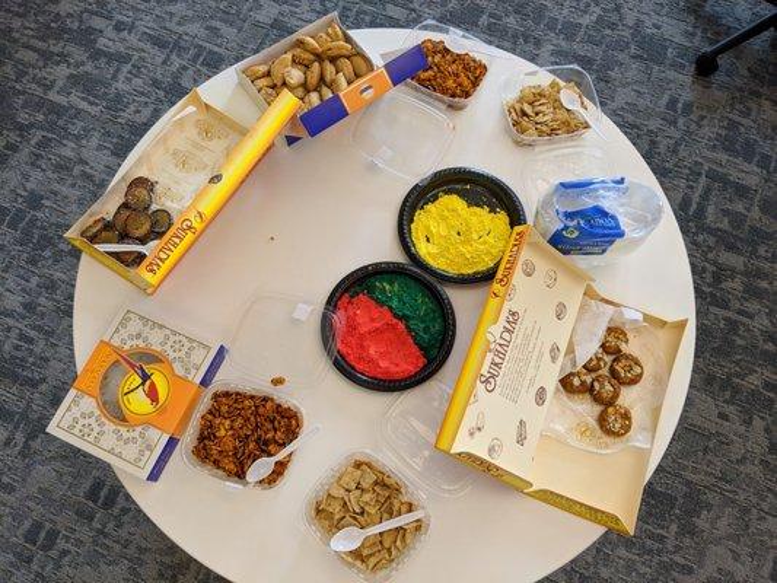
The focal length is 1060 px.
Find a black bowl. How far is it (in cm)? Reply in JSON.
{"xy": [333, 322], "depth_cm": 157.1}
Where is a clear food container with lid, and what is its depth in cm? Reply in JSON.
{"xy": [403, 467], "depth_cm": 152.1}
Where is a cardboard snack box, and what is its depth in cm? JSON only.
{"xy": [529, 389], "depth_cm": 143.7}
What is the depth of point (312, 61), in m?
1.65
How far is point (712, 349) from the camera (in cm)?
211.7
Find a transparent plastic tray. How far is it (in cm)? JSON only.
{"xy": [196, 430], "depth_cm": 151.6}
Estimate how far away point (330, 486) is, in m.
1.50
